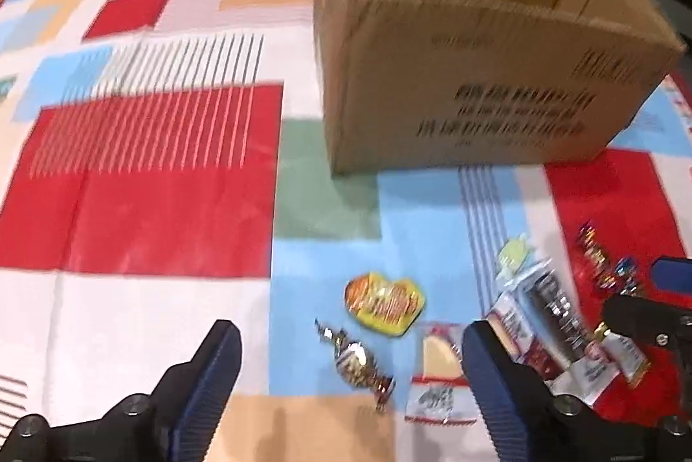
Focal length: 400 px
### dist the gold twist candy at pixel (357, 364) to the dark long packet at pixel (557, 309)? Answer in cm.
~13.6 cm

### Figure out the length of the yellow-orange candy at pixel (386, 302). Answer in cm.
Around 4.7 cm, longest side.

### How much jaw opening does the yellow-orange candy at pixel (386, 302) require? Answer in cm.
3.2 cm

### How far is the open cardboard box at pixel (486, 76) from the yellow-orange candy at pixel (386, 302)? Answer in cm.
Estimated: 14.1 cm.

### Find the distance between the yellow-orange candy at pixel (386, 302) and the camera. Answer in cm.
The camera is 22.9 cm from the yellow-orange candy at pixel (386, 302).

